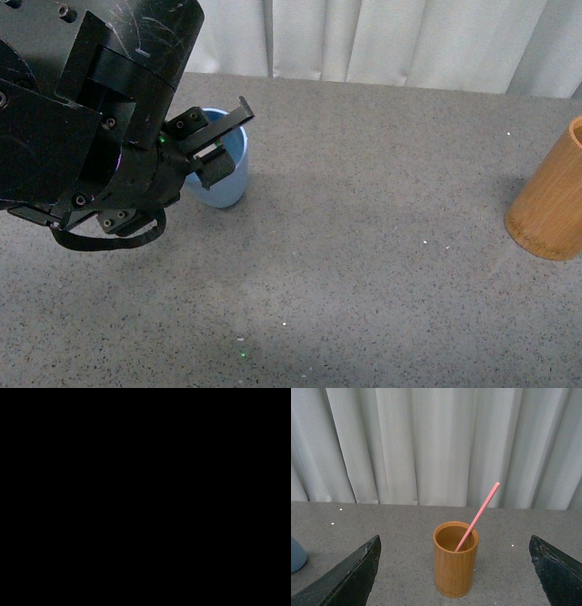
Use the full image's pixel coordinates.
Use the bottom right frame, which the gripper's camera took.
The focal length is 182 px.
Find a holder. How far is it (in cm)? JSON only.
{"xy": [455, 562], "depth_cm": 30.1}
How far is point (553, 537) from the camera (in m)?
0.500
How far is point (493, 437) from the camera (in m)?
0.528
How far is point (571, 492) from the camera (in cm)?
58.1
